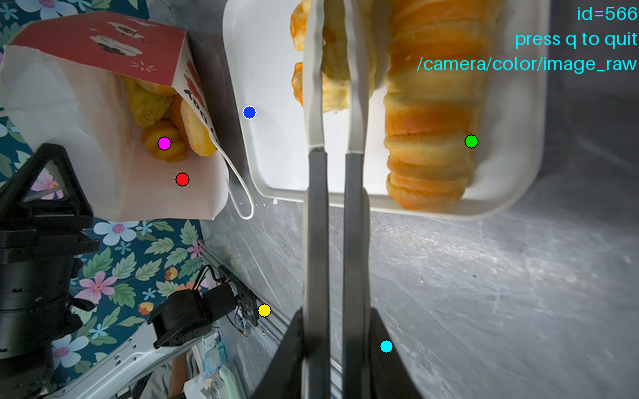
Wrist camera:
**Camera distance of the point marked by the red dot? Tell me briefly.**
Maybe 38 centimeters.

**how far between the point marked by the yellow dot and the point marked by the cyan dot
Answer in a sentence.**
The distance is about 43 centimeters.

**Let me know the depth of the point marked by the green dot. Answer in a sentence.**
The point marked by the green dot sits about 11 centimeters away.

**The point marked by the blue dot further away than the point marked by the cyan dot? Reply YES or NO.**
YES

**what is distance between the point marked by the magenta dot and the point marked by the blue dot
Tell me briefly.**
Straight line: 21 centimeters.

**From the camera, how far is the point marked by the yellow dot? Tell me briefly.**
About 44 centimeters.

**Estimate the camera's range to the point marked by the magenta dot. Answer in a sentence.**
The depth is 39 centimeters.

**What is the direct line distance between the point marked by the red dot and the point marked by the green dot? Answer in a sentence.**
It's about 42 centimeters.

